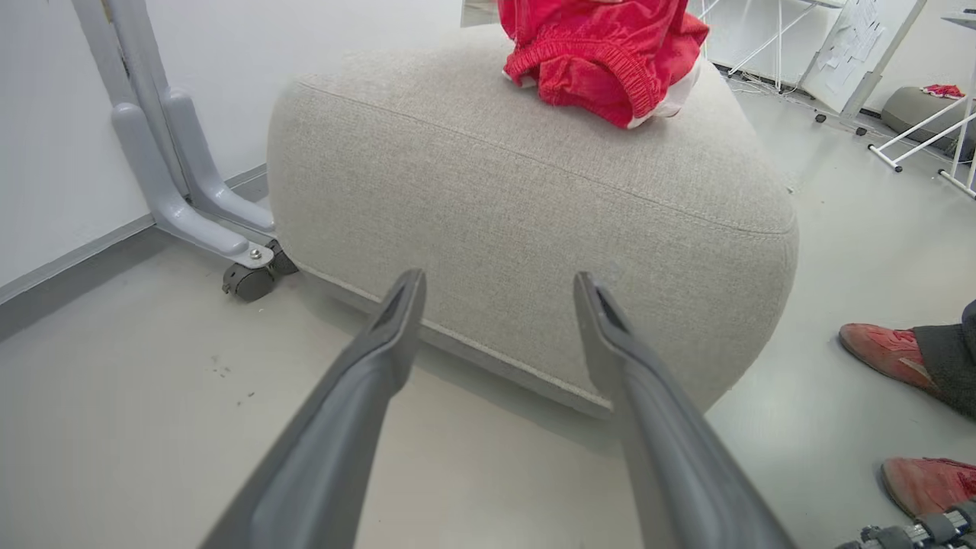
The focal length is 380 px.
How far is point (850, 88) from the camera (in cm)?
253.0
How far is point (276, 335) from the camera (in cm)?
50.4
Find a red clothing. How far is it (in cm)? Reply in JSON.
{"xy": [605, 54], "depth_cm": 29.3}
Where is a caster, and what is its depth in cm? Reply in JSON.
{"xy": [248, 283], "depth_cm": 52.5}
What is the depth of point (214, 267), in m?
0.57
